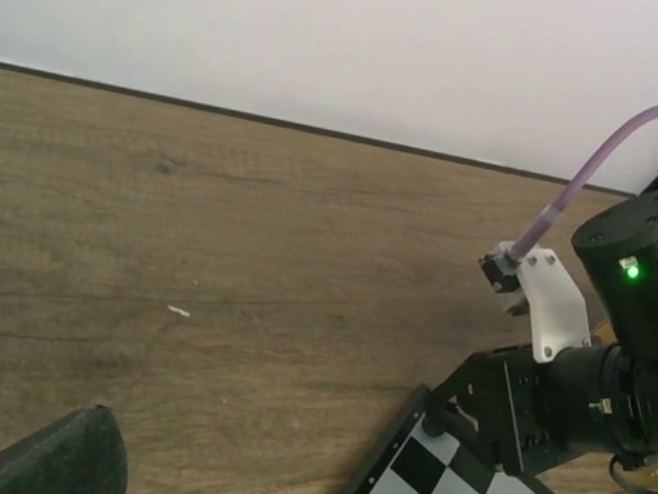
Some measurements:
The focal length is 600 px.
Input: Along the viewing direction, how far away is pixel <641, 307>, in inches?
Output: ~10 in
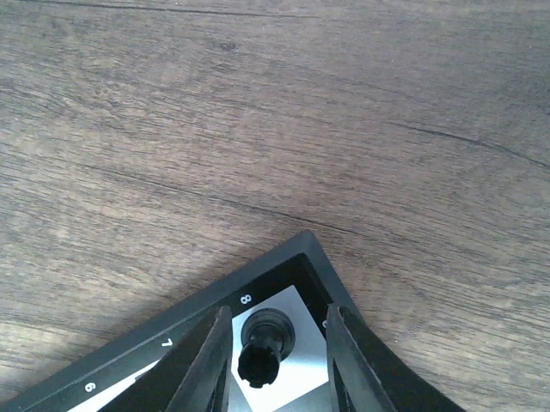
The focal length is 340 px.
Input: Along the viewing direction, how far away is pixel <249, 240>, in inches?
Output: ~5 in
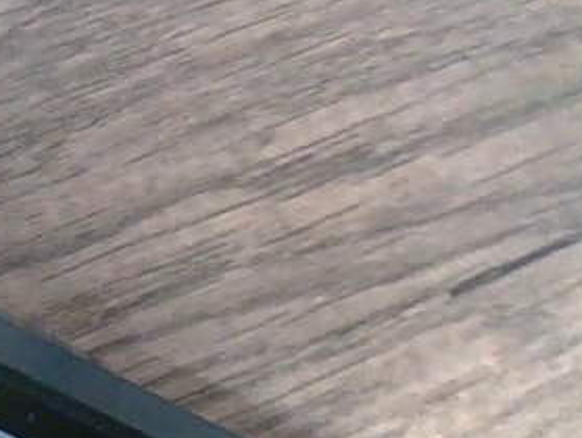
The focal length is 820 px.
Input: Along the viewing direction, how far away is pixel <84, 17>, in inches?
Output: ~5 in
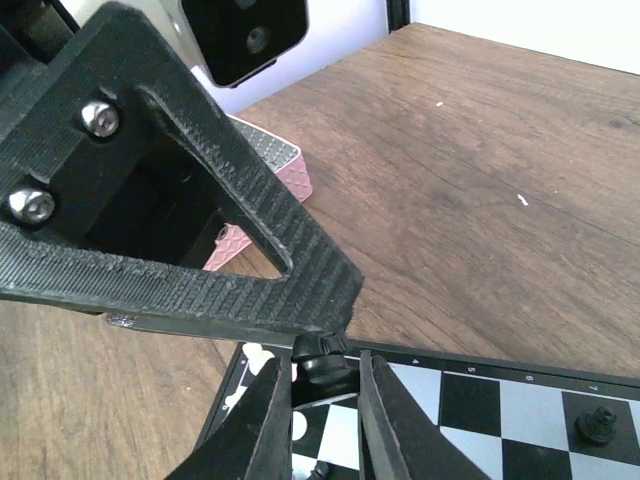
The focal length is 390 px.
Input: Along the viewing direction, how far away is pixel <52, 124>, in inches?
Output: ~3 in
